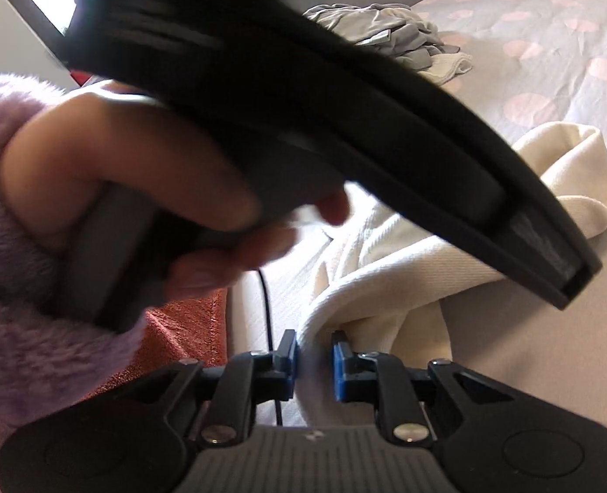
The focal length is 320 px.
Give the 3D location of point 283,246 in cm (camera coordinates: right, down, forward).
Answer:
(-0.7, 0.0, 11.9)

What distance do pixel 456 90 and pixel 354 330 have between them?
39.5 cm

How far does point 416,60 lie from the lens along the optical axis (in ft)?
1.39

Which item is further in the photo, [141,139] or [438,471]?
[141,139]

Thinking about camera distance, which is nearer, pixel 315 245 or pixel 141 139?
pixel 141 139

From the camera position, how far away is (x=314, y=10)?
51.7 cm

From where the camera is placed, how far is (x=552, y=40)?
1.087ft

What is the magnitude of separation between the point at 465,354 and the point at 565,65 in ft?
1.40

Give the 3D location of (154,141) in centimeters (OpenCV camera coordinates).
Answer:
(-3.6, -2.5, 7.0)

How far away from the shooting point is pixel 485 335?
193 millimetres

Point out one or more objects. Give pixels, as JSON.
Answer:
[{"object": "thin black cable", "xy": [268, 312]}]

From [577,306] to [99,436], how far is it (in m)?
0.26

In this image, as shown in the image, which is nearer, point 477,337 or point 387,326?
point 387,326

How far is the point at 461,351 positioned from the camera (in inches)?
7.75

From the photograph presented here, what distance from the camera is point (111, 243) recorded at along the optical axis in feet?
0.30

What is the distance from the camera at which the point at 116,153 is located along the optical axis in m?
0.07

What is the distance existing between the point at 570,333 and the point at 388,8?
1.832 ft

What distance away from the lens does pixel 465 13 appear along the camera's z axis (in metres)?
0.54
